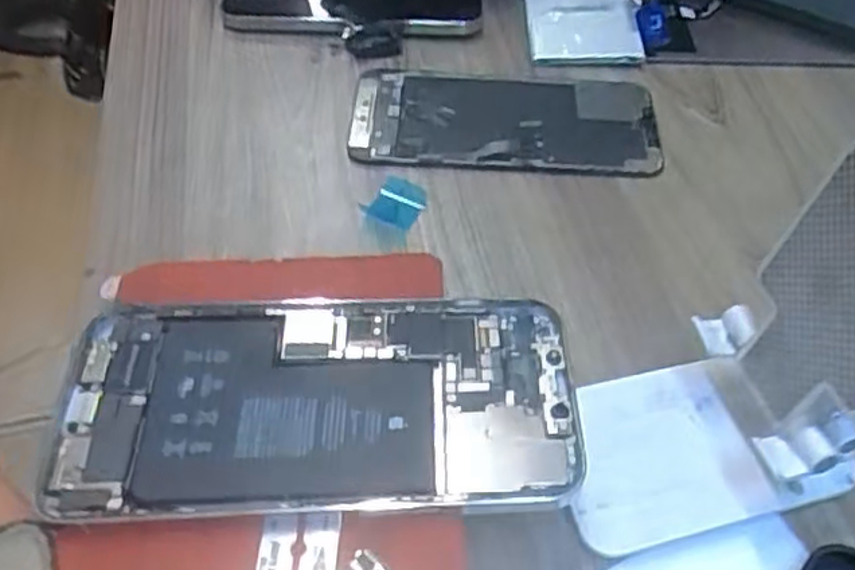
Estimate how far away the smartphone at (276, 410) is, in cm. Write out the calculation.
Edges: (58, 417), (576, 396)
Physical span parallel to the image plane ≈ 16.5 cm
Apparent span = sqrt((576 - 58)^2 + (417 - 396)^2) = 518 px
Focal length ≈ 840 px
Distance from the camera = focal length * physical span / apparent span = 840 * 16.5 / 518 = 26.8 cm
